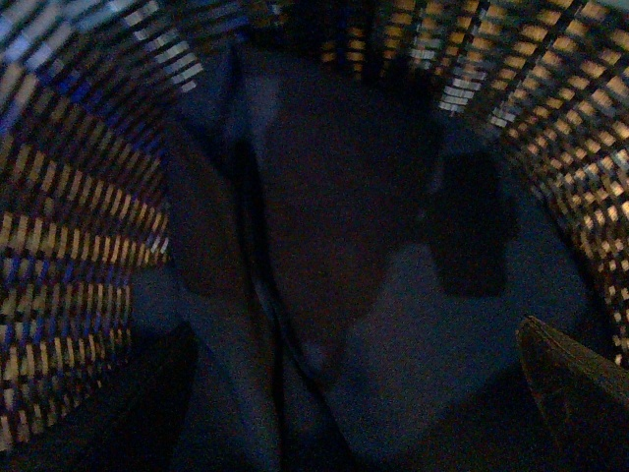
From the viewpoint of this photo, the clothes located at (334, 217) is 199 millimeters away.
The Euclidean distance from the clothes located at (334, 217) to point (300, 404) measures 93 millimeters.
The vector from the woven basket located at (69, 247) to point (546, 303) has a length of 261 millimeters.
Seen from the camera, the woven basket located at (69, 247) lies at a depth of 210 millimeters.
